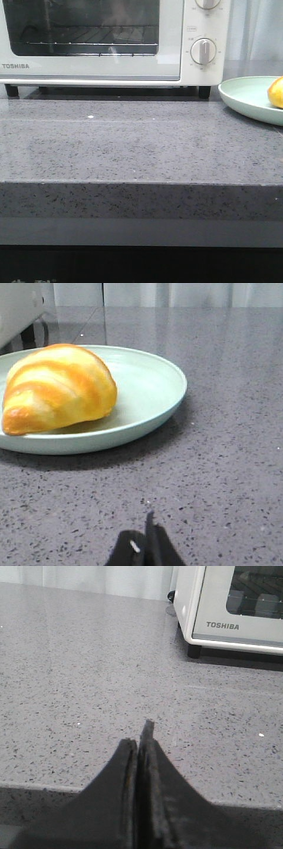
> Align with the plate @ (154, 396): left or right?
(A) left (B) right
(B) right
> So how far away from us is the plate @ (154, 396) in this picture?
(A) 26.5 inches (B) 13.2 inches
(B) 13.2 inches
